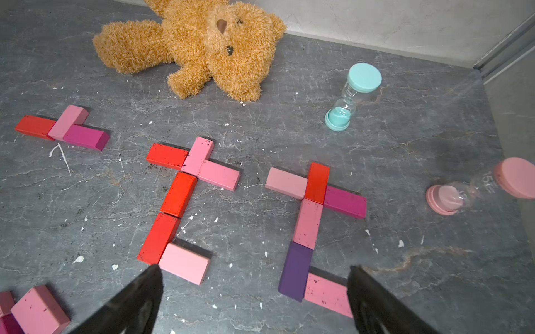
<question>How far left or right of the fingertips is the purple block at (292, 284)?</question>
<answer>Right 0.043 m.</answer>
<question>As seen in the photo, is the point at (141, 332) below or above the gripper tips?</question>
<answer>Below.</answer>
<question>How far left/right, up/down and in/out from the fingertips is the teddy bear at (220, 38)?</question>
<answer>Left 0.059 m, up 0.124 m, forward 0.271 m.</answer>
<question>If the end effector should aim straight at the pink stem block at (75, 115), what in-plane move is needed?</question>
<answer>Left 0.319 m, up 0.019 m.</answer>
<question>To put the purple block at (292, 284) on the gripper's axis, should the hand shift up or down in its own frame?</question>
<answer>Down.</answer>
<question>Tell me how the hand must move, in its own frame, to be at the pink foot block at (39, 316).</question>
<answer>Left 0.258 m, down 0.157 m, forward 0.059 m.</answer>
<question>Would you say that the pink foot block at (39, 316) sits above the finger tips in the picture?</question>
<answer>No.</answer>
